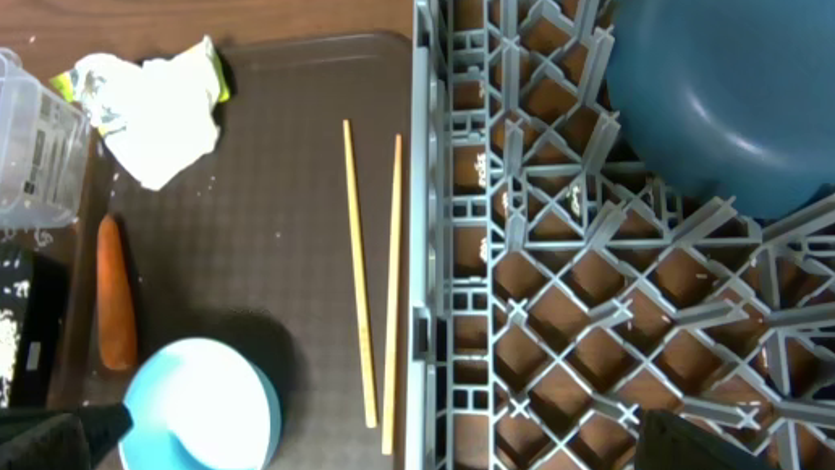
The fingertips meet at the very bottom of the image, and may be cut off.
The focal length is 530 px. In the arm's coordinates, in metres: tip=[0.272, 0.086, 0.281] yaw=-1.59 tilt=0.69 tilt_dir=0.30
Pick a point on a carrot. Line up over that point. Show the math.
Carrot: pixel (117, 323)
Going straight down, the gripper lands at: (471, 402)
Error right in the picture ~ -0.279 m
Error up in the picture ~ 0.058 m
Picture right, in the arm's axes = (cos(yaw), sin(yaw)) = (cos(-1.59), sin(-1.59)) = (-0.019, -1.000)
Picture up, in the arm's axes = (-sin(yaw), cos(yaw)) = (1.000, -0.019)
Move = error right * picture right + error up * picture up = -0.279 * (-0.019, -1.000) + 0.058 * (1.000, -0.019) = (0.063, 0.278) m
Goal = tip + move = (0.272, 0.086) + (0.063, 0.278) = (0.335, 0.364) m
Length of the move = sqrt(0.063**2 + 0.278**2) = 0.285 m
Lined up to begin with (within 0.02 m)? 0.285 >= 0.02, so no
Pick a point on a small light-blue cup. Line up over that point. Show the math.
Small light-blue cup: pixel (199, 443)
Going straight down, the gripper lands at: (471, 402)
Error right in the picture ~ -0.209 m
Error up in the picture ~ -0.035 m
Picture right, in the arm's axes = (cos(yaw), sin(yaw)) = (cos(-1.59), sin(-1.59)) = (-0.019, -1.000)
Picture up, in the arm's axes = (-sin(yaw), cos(yaw)) = (1.000, -0.019)
Move = error right * picture right + error up * picture up = -0.209 * (-0.019, -1.000) + (-0.035) * (1.000, -0.019) = (-0.031, 0.210) m
Goal = tip + move = (0.272, 0.086) + (-0.031, 0.210) = (0.241, 0.296) m
Length of the move = sqrt((-0.031)**2 + 0.210**2) = 0.212 m
Lined up to begin with (within 0.02 m)? 0.212 >= 0.02, so no
